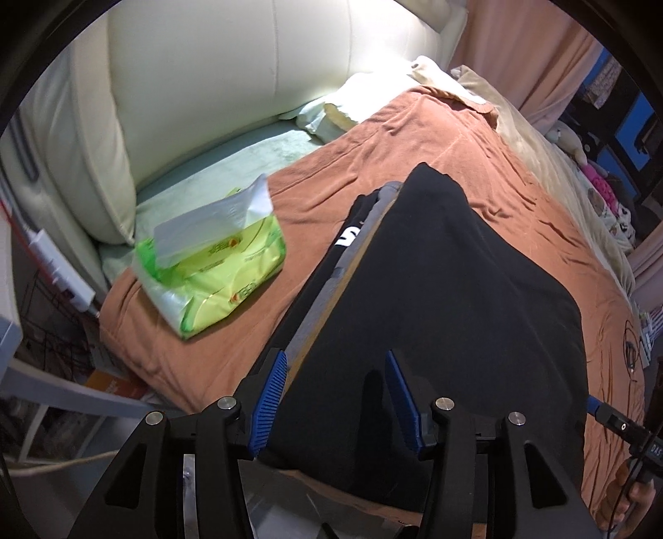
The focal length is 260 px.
Prompt: Camera-to-point 394,159 range in cm? Number only.
Response: 38

Prompt: Depth estimate for the orange blanket at 477,137, please. Report lengths in cm. Number only.
Response: 50

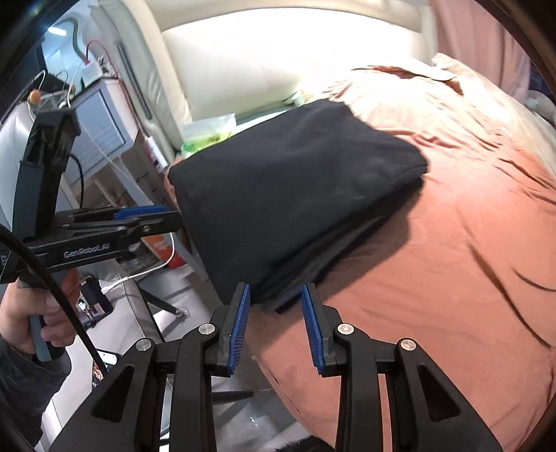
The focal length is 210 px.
Prompt: Camera-to-phone at 94,303 range in cm? Number only.
Response: 24

Prompt: Depth estimate for the garment at 295,187, please. Report lengths in cm. Number only.
Response: 22

